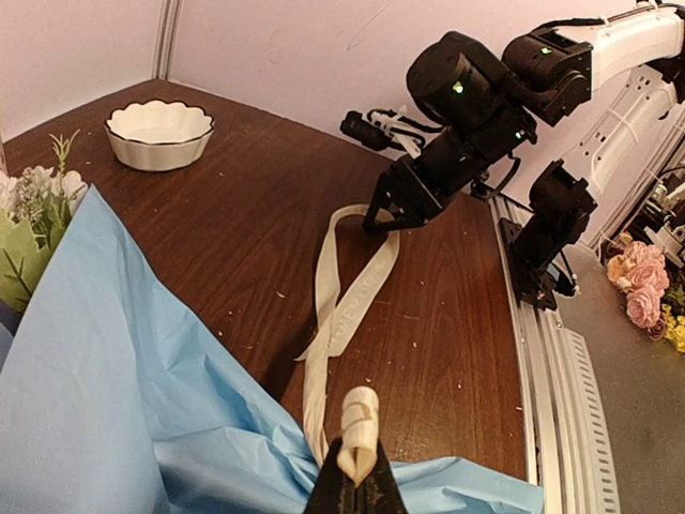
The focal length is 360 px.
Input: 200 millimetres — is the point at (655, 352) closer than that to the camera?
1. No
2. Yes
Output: 1.
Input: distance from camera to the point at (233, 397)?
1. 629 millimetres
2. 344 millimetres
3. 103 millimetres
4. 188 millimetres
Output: 4.
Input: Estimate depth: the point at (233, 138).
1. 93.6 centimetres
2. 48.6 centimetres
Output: 2.
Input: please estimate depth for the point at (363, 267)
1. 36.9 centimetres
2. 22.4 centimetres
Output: 1.
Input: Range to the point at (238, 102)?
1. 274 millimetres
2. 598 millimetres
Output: 2.
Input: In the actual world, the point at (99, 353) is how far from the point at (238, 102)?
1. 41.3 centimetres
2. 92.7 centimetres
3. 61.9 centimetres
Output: 3.
